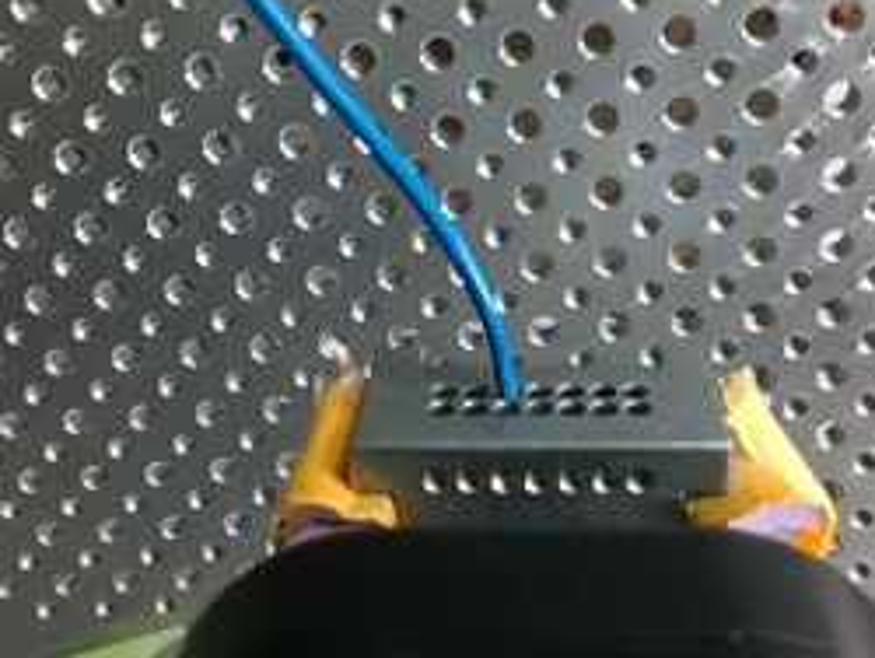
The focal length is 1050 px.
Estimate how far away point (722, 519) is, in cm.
12.0
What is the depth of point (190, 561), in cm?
33.8
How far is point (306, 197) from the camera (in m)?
0.284
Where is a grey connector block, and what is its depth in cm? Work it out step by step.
Position in the image: (586, 456)
Opposite edges: (355, 442), (729, 453)
Span in pixels = sqrt((729 - 355)^2 + (453 - 442)^2) = 374 px
Real span: about 4.3 cm
Depth = focal length * real span / span in pixels = 1050 * 4.3 / 374 = 12.1 cm
